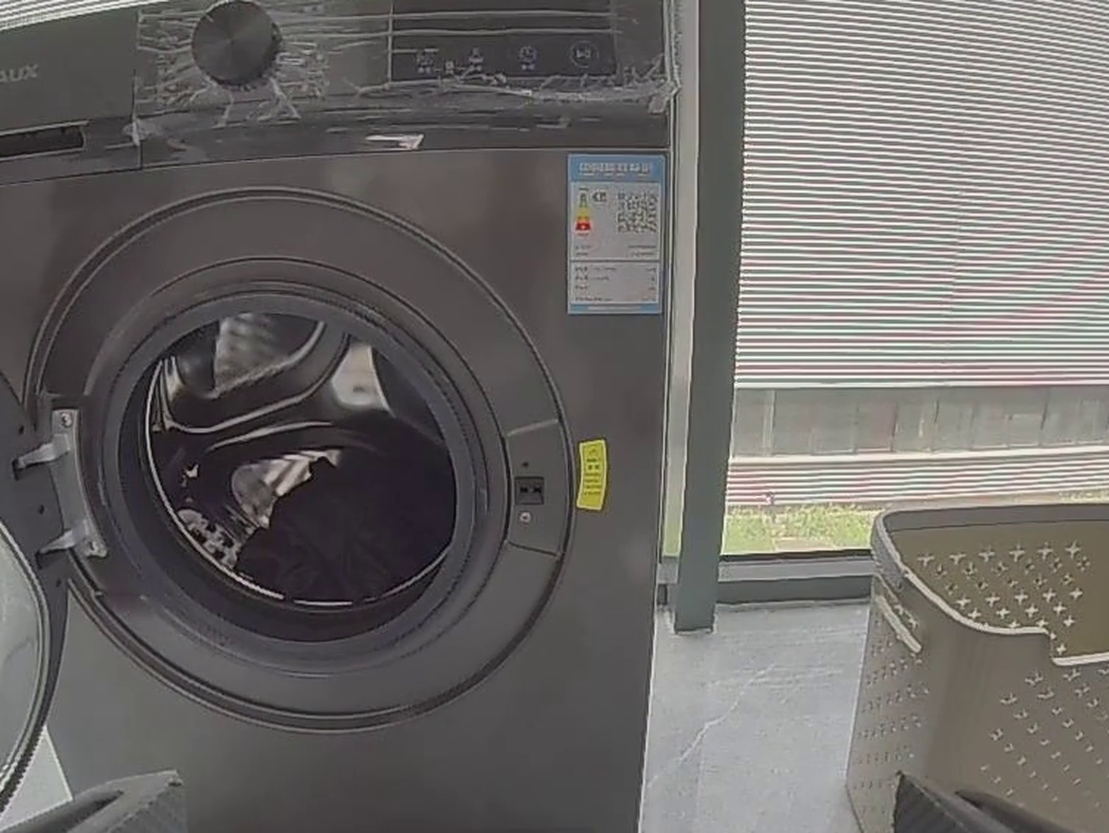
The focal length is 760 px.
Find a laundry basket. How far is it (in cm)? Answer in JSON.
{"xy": [1052, 654], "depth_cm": 54.3}
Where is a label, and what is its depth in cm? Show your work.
Position in the image: (611, 190)
Edge pixels: (617, 155), (617, 312)
Size in the image = 312 - 155 = 157 px
Physical size ≈ 10.7 cm
Distance from the camera = focal length × physical size / size in the image = 760 × 10.7 / 157 = 51.8 cm
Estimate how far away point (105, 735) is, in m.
0.647
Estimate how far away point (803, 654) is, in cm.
109.1
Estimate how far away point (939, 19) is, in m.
1.019
